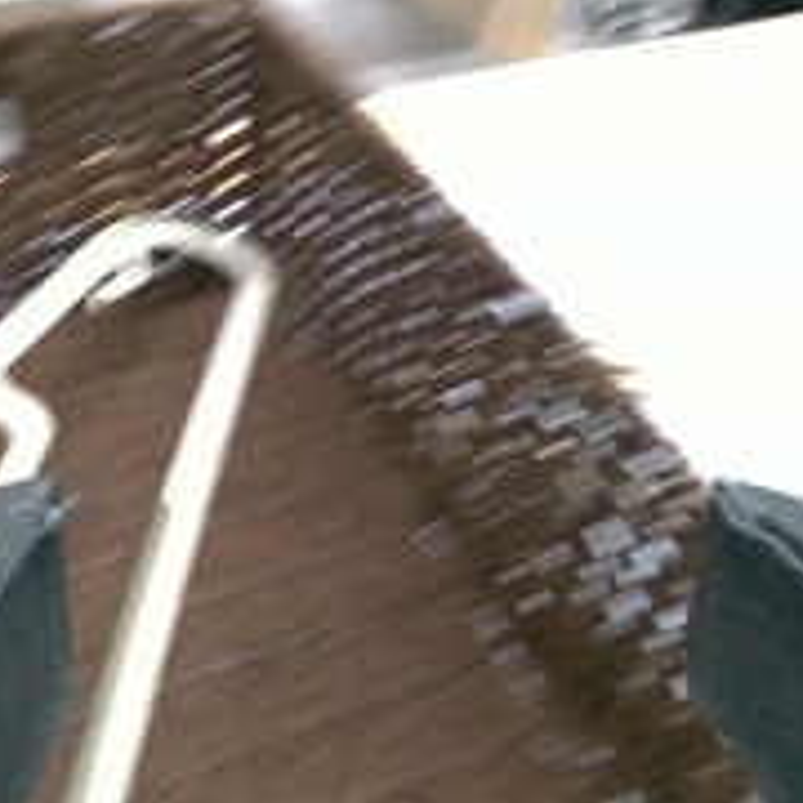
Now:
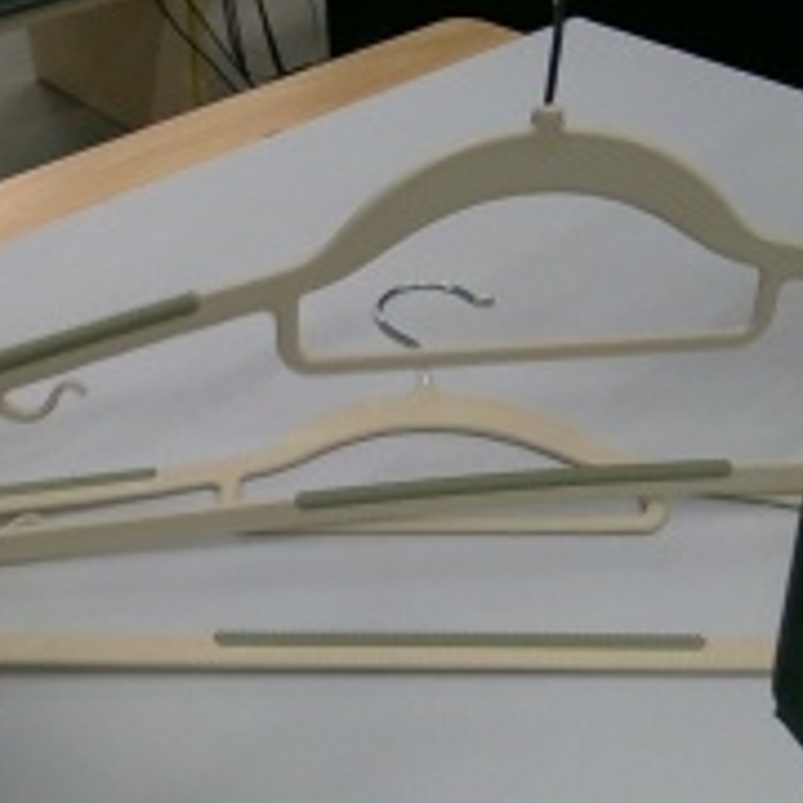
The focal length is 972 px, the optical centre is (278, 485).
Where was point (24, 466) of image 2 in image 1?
hidden
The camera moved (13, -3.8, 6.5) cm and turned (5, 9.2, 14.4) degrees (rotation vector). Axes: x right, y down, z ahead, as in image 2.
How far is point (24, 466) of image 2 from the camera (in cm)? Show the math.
Match in image 1: hidden, so can't triangulate
Estimated depth ≈ 35.8 cm
